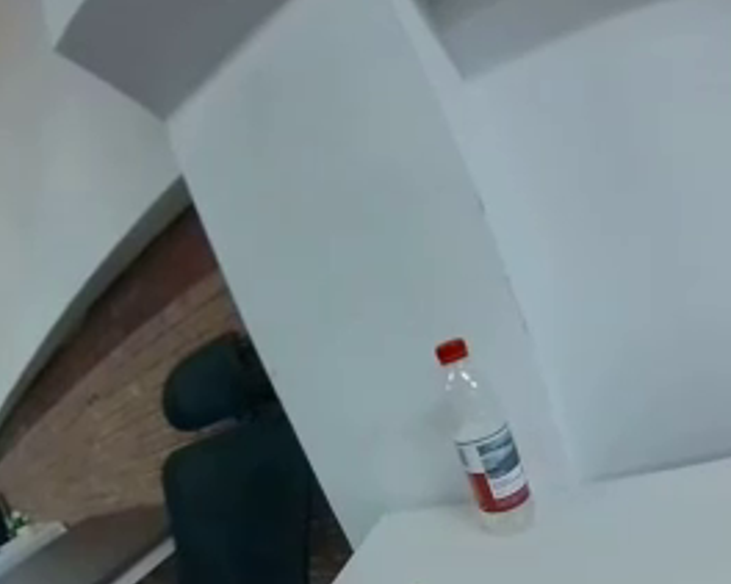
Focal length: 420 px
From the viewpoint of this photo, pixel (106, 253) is 88.5 cm away.
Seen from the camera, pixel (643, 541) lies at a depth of 28.3 cm.
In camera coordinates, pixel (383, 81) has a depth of 47.6 cm.
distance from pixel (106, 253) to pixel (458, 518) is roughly 89.1 cm
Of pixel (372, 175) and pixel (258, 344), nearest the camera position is pixel (372, 175).
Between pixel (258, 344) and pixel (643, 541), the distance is 56.1 cm.
